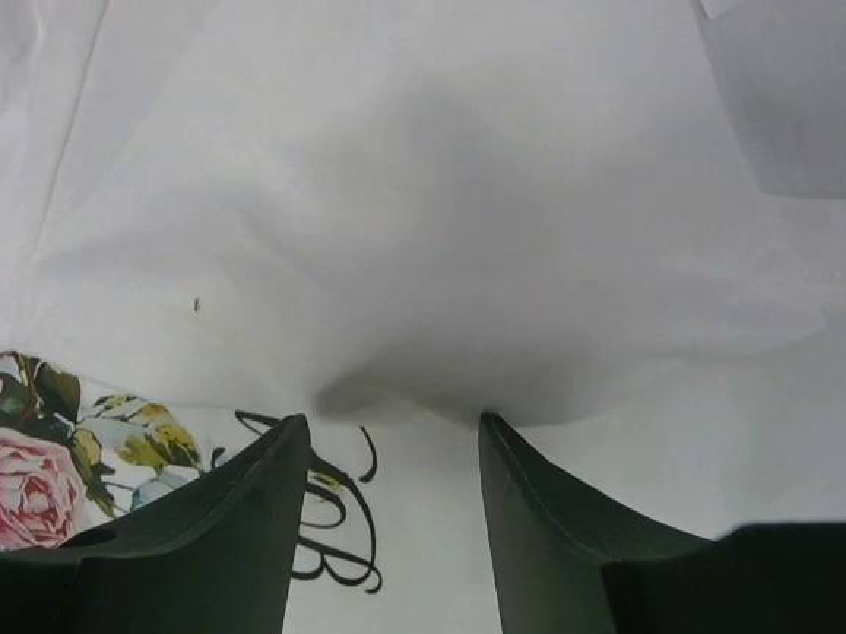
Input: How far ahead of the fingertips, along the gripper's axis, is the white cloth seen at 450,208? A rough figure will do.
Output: 2 in
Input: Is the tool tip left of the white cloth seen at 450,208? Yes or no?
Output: yes
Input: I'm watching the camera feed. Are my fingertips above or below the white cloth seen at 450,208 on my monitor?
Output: below
